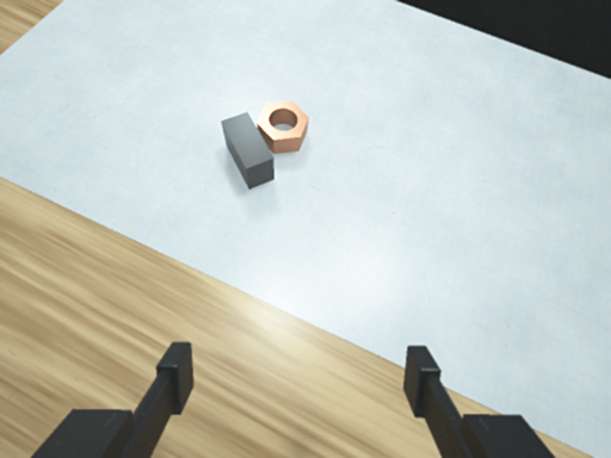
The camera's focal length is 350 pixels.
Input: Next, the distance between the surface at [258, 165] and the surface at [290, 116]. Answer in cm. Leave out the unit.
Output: 6.9
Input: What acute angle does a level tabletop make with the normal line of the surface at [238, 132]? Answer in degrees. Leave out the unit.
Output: 90
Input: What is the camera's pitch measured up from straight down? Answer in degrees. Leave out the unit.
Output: 23
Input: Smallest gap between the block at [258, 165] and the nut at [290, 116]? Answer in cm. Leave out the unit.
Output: 0.6
